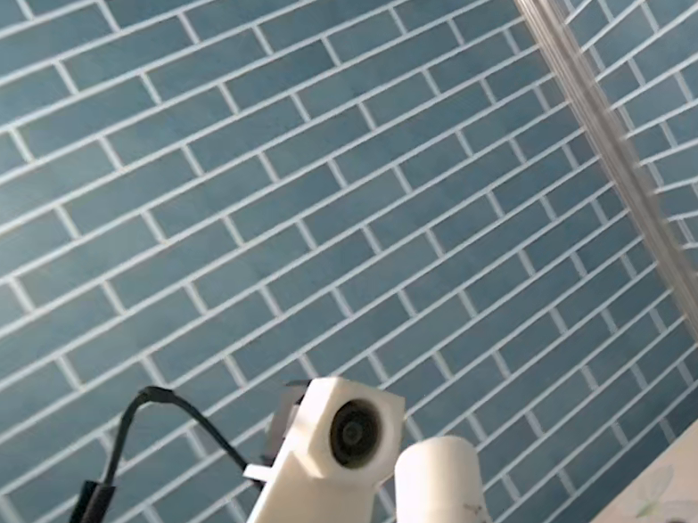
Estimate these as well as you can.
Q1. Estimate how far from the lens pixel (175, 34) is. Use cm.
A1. That's 72.7 cm.

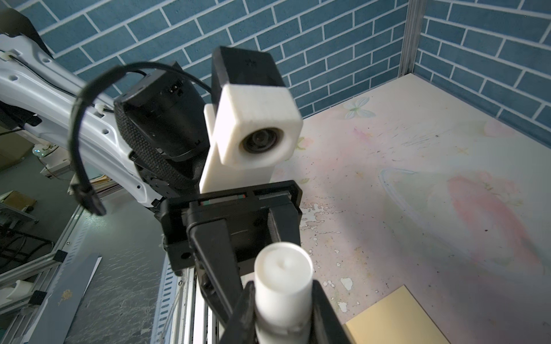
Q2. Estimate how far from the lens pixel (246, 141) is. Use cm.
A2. That's 8.5 cm.

